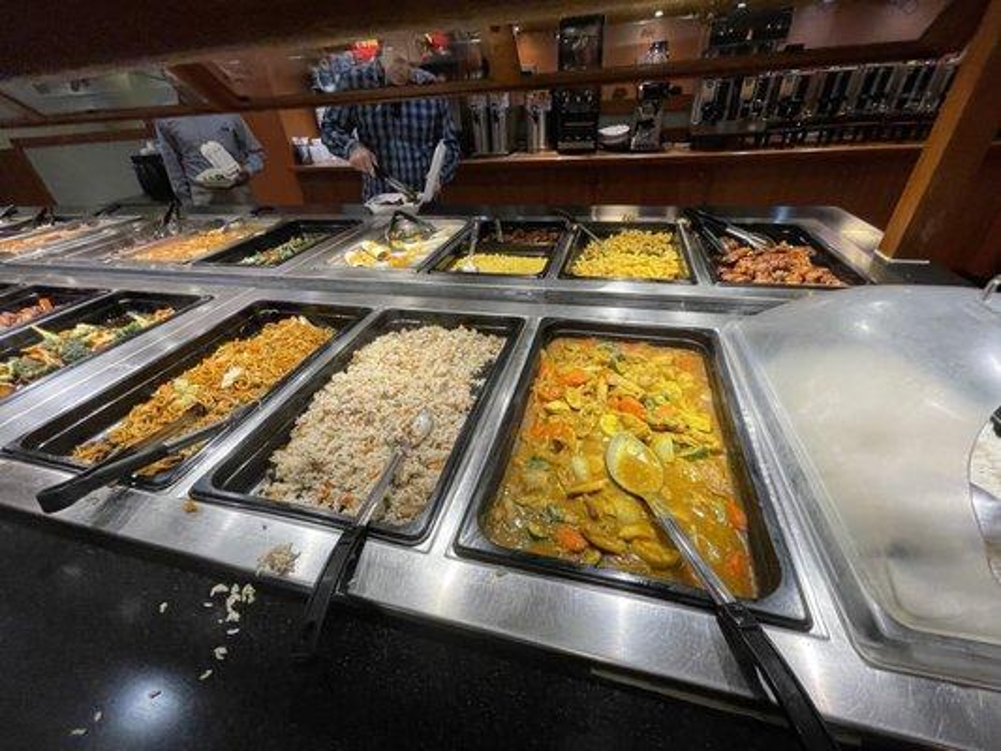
nearest to cam (point (913, 519)|point (673, 352)) - point (913, 519)
point-to-point distance the vegetable curry seen at (579, 475)–the metal food tray seen at (162, 372) - 572 millimetres
the vegetable curry range from camera - 585 millimetres
the metal food tray seen at (162, 372) depth value - 724 millimetres
